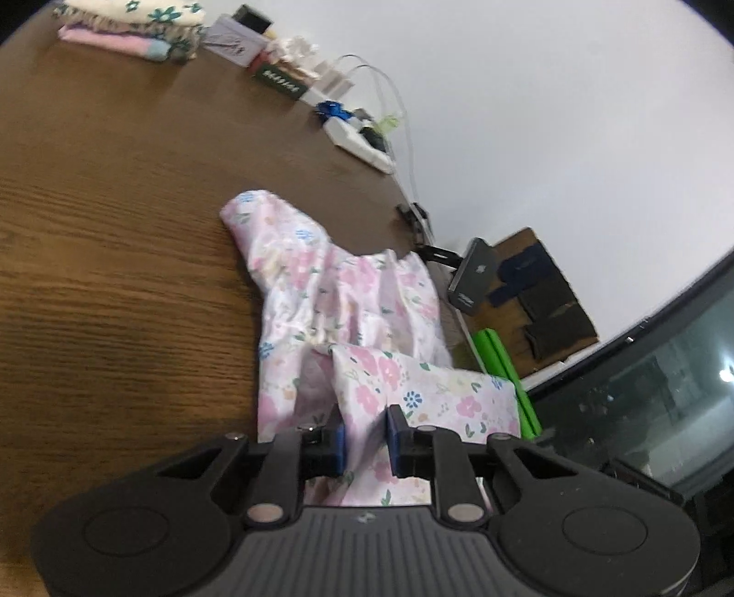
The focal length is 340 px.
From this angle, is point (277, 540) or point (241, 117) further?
point (241, 117)

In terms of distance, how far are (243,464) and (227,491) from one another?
0.51 inches

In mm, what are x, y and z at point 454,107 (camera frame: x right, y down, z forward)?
(213, -564, 693)

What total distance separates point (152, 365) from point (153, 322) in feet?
0.070

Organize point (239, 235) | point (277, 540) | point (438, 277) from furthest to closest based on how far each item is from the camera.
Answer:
point (438, 277)
point (239, 235)
point (277, 540)

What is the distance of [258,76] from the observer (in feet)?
1.383

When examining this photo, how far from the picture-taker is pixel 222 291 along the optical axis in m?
0.173

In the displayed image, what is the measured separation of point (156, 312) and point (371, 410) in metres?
0.110

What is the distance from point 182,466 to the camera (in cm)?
7.3

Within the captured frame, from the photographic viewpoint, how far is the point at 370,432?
0.466 feet

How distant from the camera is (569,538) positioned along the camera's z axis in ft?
0.154

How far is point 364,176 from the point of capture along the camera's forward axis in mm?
506

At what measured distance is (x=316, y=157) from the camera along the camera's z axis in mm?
394

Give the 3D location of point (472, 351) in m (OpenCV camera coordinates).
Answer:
(0.139, 0.025, 0.439)

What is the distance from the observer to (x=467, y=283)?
0.397 m

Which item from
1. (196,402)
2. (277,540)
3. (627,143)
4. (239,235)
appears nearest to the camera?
(277,540)

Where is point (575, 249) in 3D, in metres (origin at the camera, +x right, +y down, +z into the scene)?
(0.711, -0.285, 0.986)

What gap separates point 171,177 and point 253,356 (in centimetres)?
13.6

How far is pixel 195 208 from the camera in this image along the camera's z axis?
0.184 metres

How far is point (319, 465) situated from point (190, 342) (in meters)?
0.090

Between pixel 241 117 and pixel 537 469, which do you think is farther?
pixel 241 117

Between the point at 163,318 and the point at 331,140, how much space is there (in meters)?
0.479

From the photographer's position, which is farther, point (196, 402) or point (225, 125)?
point (225, 125)
